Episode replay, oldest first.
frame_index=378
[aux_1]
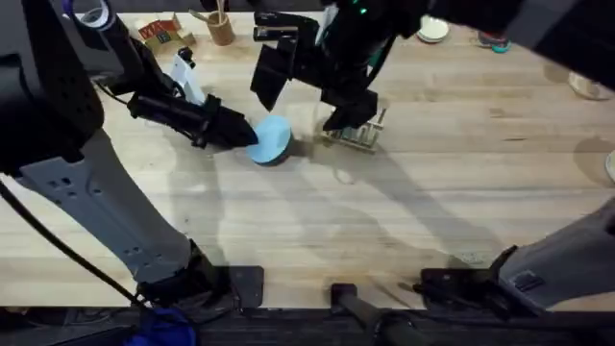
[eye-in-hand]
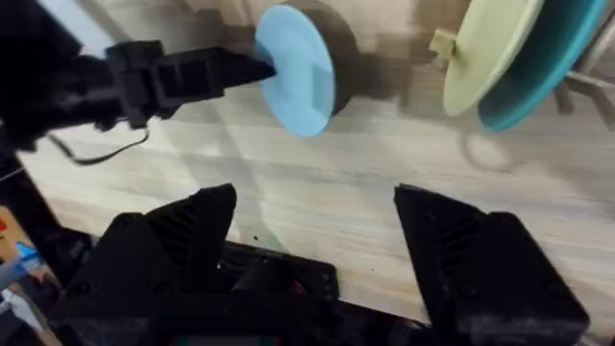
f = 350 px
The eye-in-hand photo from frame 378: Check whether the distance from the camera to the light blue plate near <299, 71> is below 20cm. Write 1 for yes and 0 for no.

0

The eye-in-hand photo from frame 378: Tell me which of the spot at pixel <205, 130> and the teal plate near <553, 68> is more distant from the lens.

The spot at pixel <205, 130>

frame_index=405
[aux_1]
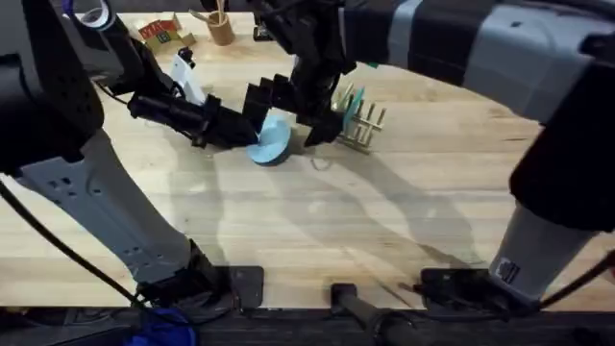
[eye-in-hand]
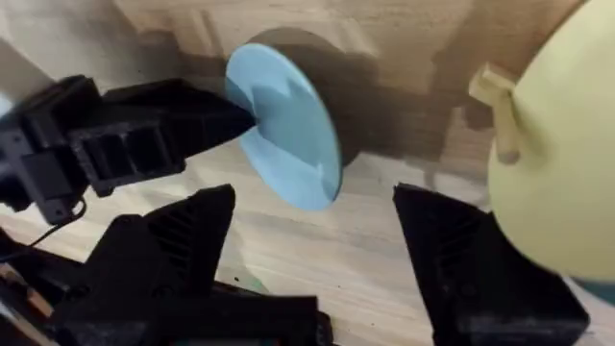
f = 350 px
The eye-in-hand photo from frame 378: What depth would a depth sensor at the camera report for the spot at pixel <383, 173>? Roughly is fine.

~36cm

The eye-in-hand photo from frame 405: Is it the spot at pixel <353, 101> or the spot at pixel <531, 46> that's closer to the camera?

The spot at pixel <531, 46>

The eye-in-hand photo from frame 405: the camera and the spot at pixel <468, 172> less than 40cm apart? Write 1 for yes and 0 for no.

1

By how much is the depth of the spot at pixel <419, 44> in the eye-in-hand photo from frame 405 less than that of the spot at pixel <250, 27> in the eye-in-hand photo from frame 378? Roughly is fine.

15cm

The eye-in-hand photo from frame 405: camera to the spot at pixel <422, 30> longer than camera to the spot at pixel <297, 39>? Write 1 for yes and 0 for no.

0

